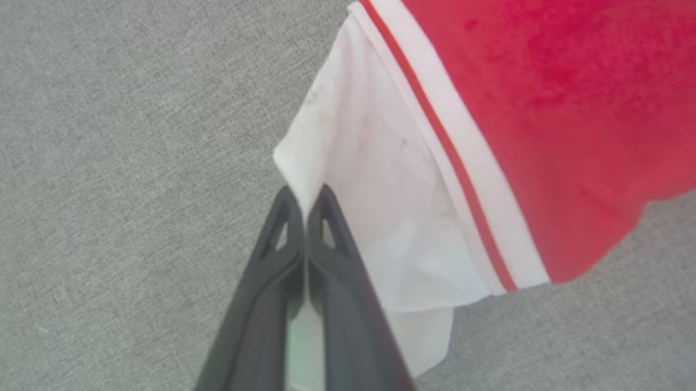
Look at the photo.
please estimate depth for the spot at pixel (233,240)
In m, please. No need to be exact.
about 0.17 meters
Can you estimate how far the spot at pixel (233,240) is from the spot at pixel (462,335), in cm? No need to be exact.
about 10 centimeters
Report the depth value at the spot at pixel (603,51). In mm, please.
about 144 millimeters
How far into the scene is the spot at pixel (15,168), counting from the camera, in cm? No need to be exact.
about 19 centimeters
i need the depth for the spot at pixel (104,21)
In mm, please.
about 187 millimeters
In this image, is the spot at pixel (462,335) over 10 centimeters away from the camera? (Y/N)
Y
